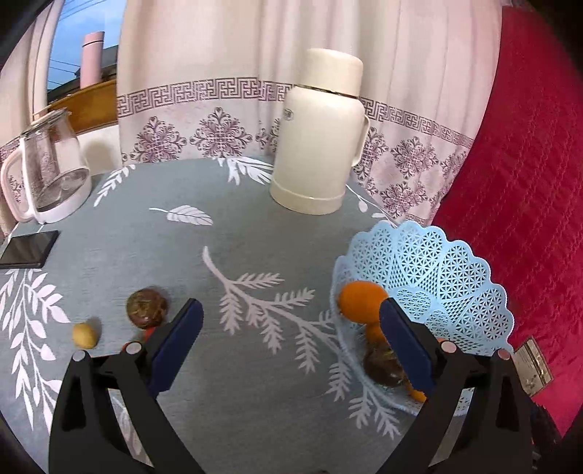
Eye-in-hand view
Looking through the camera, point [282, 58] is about 396 mm away.
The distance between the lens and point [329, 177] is 313 mm.
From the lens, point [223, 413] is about 124 mm away.
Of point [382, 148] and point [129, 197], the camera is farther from point [382, 148].
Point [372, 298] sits 160 mm from the camera.
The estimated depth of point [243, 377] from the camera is 151 mm.
